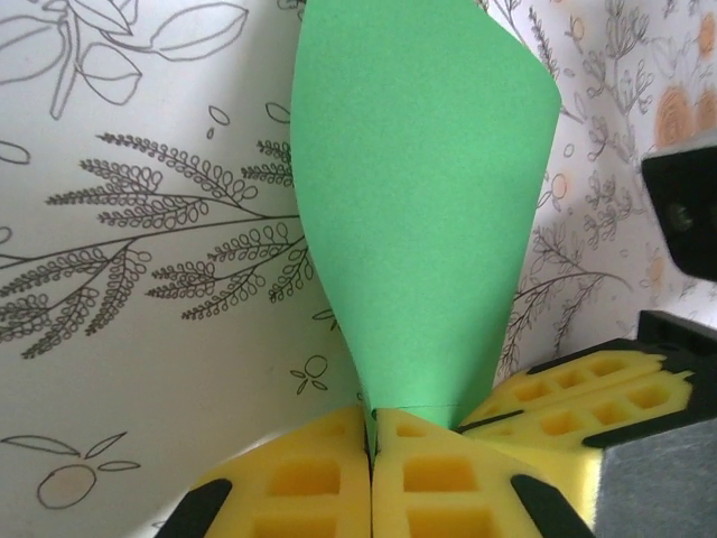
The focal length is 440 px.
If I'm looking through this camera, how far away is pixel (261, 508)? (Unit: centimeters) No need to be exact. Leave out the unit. 6
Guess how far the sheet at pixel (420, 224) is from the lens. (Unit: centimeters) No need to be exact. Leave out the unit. 11
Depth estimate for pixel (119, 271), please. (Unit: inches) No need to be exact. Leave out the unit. 3
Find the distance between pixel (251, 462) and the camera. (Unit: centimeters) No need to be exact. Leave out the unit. 7
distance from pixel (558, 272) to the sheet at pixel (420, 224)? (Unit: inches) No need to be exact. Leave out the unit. 3
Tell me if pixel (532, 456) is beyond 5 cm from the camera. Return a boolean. True
